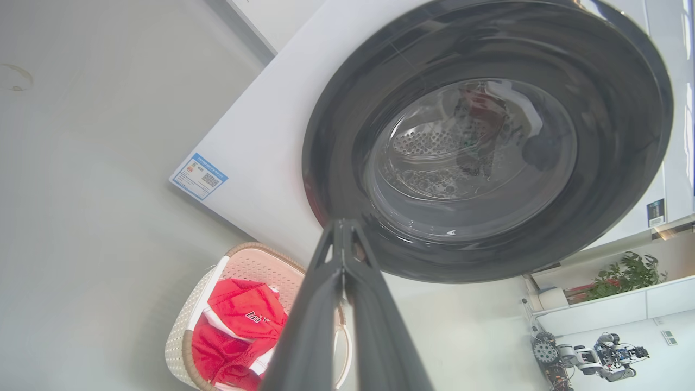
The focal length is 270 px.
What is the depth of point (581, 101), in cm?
29.9
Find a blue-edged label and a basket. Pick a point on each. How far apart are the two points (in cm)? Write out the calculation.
Blue-edged label: pixel (198, 178), depth ≈ 51.0 cm
Basket: pixel (252, 262), depth ≈ 50.9 cm
Gap in the image plane ≈ 19.2 cm
Depth gap = 51.0 - 50.9 = 0.1 cm
Straight-line distance = √(gap in the image plane² + depth gap²) = √(19.2² + 0.1²) = 19.2 cm
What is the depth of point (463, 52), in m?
0.281
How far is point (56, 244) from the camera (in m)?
0.380
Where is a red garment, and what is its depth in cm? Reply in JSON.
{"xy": [247, 307], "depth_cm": 50.4}
